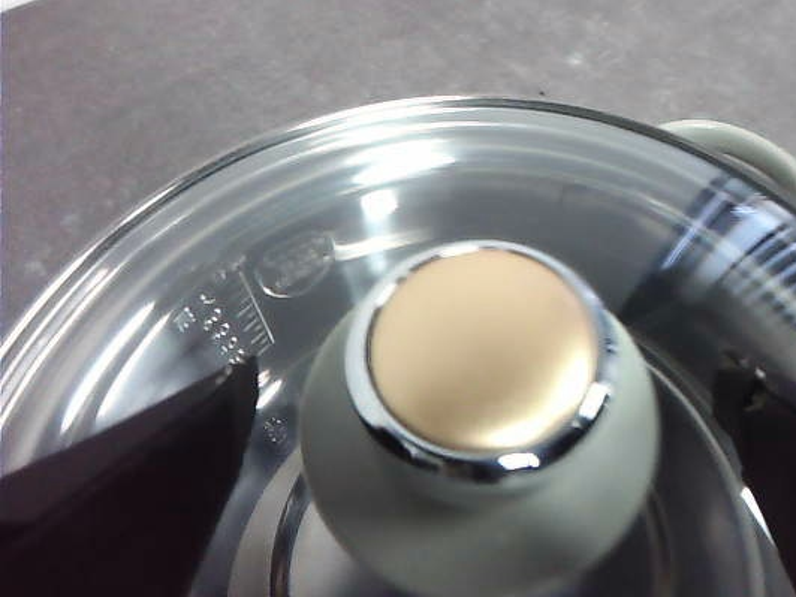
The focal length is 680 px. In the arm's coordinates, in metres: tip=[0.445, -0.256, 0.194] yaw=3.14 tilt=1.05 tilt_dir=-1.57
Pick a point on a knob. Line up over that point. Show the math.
Knob: pixel (482, 358)
Spot straight below the gripper: (489, 375)
Offset right in the picture ≈ -0.001 m
Offset up in the picture ≈ -0.005 m (measured in the arm's xy plane; from this camera angle, the point appears above the landing spot)
Picture right, in the arm's axes = (cos(yaw), sin(yaw)) = (cos(3.14), sin(3.14)) = (-1.000, 0.002)
Picture up, in the arm's axes = (-sin(yaw), cos(yaw)) = (-0.002, -1.000)
Move = offset right × picture right + offset up × picture up = -0.001 × (-1.000, 0.002) + (-0.005) × (-0.002, -1.000) = (0.001, 0.005) m
New position = tip + move = (0.445, -0.256) + (0.001, 0.005) = (0.446, -0.251) m
Length of the move = √(0.001² + 0.005²) = 0.005 m
Lined up before moving (within 0.02 m)? 0.005 < 0.02, so yes
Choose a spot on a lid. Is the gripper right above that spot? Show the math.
Lid: pixel (449, 186)
Spot straight below the gripper: (489, 375)
Offset right in the picture ≈ -0.013 m
Offset up in the picture ≈ 0.099 m
Picture right, in the arm's axes = (cos(yaw), sin(yaw)) = (cos(3.14), sin(3.14)) = (-1.000, 0.002)
Picture up, in the arm's axes = (-sin(yaw), cos(yaw)) = (-0.002, -1.000)
Move = offset right × picture right + offset up × picture up = -0.013 × (-1.000, 0.002) + 0.099 × (-0.002, -1.000) = (0.013, -0.099) m
New position = tip + move = (0.445, -0.256) + (0.013, -0.099) = (0.458, -0.355) m
Length of the move = √(0.013² + (-0.099)²) = 0.100 m
Lined up (within 0.02 m)? 0.100 ≥ 0.02, so no
